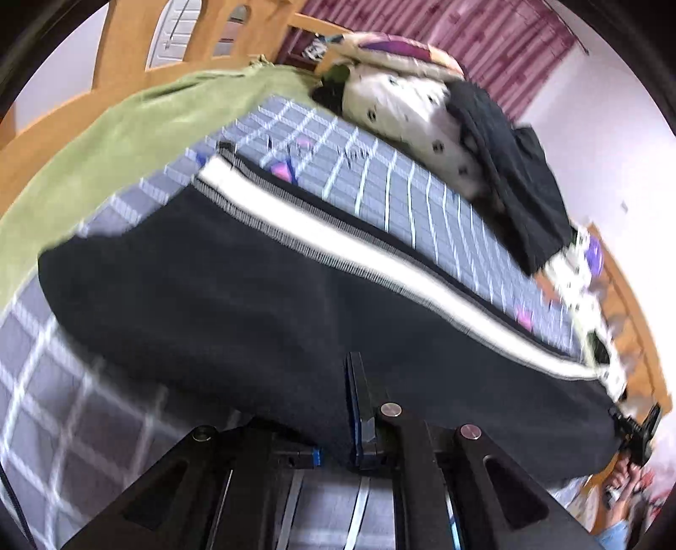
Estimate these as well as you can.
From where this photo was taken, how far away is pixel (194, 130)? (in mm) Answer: About 251mm.
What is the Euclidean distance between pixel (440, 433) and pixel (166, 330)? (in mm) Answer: 114mm
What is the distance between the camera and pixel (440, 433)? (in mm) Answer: Approximately 71mm.
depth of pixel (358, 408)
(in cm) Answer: Depth: 7.8cm.
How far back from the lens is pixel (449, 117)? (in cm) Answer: Looks like 44.0cm.
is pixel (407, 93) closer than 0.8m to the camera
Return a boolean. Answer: true
